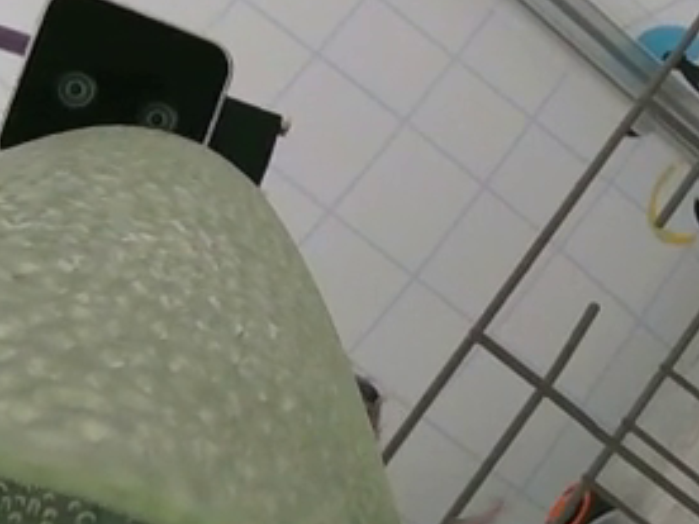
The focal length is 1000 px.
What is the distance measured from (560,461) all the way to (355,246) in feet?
0.80

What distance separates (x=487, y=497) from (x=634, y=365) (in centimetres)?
16.3

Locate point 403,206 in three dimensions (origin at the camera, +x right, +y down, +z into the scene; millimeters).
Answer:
(44, -44, 785)

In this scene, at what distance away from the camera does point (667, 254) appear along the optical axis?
2.701 ft

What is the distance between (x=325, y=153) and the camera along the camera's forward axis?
0.78 m

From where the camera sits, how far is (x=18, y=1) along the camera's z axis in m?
0.74

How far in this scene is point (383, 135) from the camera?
783 mm

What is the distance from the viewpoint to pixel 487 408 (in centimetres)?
79.8

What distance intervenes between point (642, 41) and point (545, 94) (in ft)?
0.28

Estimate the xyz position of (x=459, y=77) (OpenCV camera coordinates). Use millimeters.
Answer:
(89, -149, 792)

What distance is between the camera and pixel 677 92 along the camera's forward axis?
789 millimetres

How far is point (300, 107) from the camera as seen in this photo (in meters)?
0.77

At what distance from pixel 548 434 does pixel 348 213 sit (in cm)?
24.1

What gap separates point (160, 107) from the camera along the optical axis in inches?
8.75

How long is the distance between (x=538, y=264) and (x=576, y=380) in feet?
0.33

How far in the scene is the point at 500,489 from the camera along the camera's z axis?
797 mm

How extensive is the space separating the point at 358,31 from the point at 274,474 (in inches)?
28.69

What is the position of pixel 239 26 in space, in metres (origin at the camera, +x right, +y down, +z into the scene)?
(-0.084, -0.182, 0.763)
